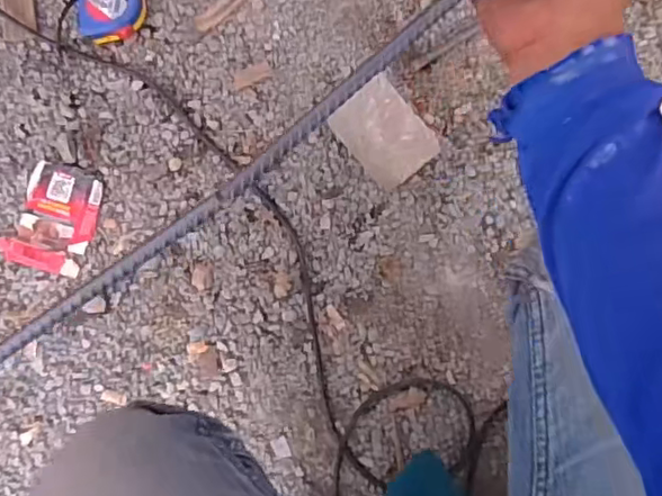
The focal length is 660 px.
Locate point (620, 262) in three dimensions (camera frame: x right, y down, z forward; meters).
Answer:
(0.139, 0.006, 0.323)

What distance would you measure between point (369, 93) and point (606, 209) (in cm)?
33.6

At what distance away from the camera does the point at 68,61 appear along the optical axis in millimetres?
702

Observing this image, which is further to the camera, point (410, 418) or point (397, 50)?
point (410, 418)

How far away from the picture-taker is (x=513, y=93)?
352 mm

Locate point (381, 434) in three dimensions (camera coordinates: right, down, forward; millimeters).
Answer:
(51, 189, 710)

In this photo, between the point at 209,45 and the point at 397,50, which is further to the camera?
the point at 209,45

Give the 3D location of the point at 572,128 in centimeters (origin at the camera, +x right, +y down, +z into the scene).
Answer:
(12.3, -6.2, 33.4)

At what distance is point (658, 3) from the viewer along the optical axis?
0.694 m

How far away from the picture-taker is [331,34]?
706 mm

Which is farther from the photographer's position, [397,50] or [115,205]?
[115,205]

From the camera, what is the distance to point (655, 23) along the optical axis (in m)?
0.695

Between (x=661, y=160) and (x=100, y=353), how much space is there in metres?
0.584

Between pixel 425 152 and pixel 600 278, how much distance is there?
312 mm

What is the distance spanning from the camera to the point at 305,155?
70.3 centimetres

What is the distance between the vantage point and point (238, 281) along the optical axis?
2.337 feet

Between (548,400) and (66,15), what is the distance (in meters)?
0.617

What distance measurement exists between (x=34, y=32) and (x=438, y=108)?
45.4 centimetres

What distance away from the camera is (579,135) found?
332mm

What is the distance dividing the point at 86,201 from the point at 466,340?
0.430 meters

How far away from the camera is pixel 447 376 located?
70.6cm
